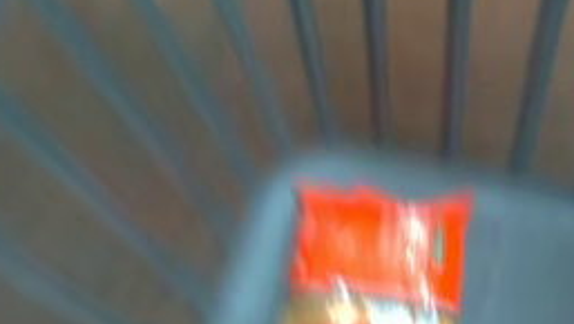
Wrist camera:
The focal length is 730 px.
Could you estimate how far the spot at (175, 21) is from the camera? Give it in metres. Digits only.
0.296
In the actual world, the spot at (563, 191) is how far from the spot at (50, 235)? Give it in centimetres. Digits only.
25.3
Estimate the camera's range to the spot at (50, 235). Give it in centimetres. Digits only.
24.3
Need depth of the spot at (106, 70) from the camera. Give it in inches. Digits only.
10.2
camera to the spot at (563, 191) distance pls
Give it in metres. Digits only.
0.367
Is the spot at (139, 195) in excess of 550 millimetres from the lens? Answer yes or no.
No.
